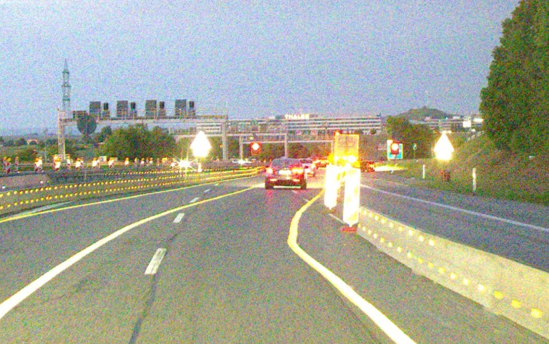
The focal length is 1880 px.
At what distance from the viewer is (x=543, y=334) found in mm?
16124

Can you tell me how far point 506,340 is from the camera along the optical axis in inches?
613

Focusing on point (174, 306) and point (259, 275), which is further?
point (259, 275)

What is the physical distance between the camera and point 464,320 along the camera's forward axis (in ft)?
57.5

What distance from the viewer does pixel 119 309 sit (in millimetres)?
18095

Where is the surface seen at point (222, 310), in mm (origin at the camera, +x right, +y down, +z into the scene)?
(-507, 1328, 18200)

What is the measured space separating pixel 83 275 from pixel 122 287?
205cm

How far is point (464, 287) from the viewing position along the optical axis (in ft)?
69.3

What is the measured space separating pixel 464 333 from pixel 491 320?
1.45 metres

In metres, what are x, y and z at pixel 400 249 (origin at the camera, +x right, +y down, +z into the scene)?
(1.93, 1.17, 28.85)

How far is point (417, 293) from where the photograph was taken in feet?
68.2

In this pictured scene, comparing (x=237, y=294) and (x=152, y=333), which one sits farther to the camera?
(x=237, y=294)

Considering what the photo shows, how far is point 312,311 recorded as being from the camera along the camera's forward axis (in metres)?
18.2

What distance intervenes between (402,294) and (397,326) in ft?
12.9

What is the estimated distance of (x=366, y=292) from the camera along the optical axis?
818 inches

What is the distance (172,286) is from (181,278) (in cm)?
167

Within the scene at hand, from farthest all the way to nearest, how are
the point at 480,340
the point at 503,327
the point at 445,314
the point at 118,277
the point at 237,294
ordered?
the point at 118,277 → the point at 237,294 → the point at 445,314 → the point at 503,327 → the point at 480,340

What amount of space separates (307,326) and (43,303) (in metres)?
3.36

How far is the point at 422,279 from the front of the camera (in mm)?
22625

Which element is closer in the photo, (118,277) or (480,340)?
(480,340)

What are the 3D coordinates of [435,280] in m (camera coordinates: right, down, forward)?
(1.92, 1.29, 22.61)

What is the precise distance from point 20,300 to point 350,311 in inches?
129

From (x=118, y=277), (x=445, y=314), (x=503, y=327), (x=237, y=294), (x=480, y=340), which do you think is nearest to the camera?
(x=480, y=340)
